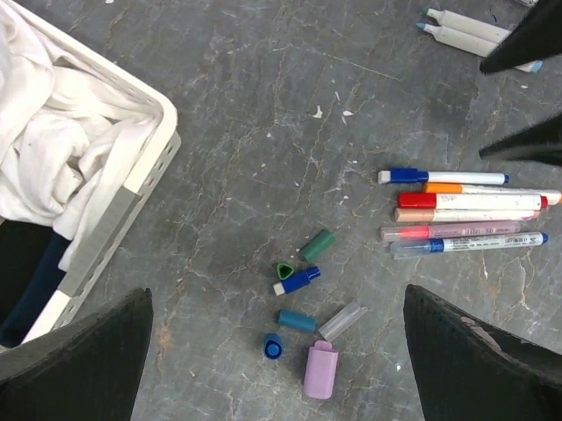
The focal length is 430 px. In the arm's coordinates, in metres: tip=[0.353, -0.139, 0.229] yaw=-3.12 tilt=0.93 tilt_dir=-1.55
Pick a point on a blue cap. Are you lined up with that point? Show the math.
Blue cap: pixel (273, 349)
Going straight down, the gripper lands at: (279, 276)
Gap right in the picture ~ -0.005 m
Gap up in the picture ~ -0.056 m
Picture right, in the arm's axes = (cos(yaw), sin(yaw)) = (cos(-3.12), sin(-3.12)) = (-1.000, -0.022)
Picture up, in the arm's axes = (-sin(yaw), cos(yaw)) = (0.022, -1.000)
Move = gap right * picture right + gap up * picture up = -0.005 * (-1.000, -0.022) + (-0.056) * (0.022, -1.000) = (0.004, 0.056) m
Target = tip + move = (0.353, -0.139) + (0.004, 0.056) = (0.357, -0.083) m
Distance to move = sqrt(0.004**2 + 0.056**2) = 0.056 m
Lined up (within 0.02 m)? 0.056 >= 0.02, so no
